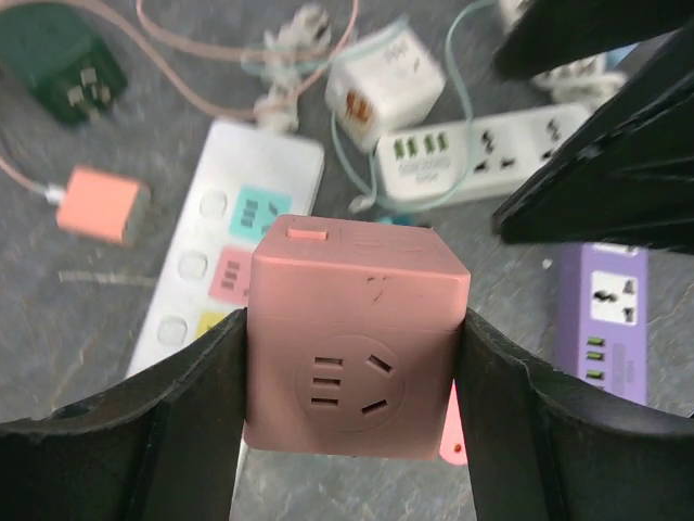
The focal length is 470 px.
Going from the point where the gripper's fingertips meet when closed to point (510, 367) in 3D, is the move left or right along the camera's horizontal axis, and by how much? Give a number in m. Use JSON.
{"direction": "right", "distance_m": 0.030}

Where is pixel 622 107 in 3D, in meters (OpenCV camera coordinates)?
(0.061, -0.034, 0.102)

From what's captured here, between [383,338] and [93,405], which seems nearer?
[93,405]

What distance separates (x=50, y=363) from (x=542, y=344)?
13.14 inches

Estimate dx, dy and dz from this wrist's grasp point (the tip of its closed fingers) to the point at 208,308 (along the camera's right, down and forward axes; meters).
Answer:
(-0.087, 0.011, 0.142)

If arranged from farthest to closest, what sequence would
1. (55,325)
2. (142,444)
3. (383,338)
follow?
(55,325) > (383,338) > (142,444)

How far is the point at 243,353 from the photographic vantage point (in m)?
0.128

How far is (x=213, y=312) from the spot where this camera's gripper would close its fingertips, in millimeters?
166

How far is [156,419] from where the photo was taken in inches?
2.94

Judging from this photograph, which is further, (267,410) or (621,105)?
(267,410)

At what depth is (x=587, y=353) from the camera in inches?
12.00

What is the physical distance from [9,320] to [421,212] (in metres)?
0.287

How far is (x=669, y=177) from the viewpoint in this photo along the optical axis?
0.352 ft

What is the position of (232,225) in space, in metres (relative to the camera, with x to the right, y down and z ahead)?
(-0.073, -0.023, 0.304)

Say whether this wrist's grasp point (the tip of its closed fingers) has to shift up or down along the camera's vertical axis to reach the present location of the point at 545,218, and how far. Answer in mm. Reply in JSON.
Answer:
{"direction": "up", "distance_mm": 30}

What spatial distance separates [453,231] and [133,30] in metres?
0.287

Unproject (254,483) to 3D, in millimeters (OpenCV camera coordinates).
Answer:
(-59, 142, 299)

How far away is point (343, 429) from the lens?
5.18 inches

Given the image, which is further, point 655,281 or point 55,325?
point 655,281

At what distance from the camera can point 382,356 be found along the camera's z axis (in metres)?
0.124

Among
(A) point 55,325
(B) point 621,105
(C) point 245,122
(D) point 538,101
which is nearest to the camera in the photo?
(B) point 621,105

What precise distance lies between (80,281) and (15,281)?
4.1cm

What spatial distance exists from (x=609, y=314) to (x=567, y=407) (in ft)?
0.917

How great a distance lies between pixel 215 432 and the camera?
103mm

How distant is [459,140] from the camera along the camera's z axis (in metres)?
0.327

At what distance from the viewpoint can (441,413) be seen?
132mm

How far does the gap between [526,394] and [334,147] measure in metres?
0.295
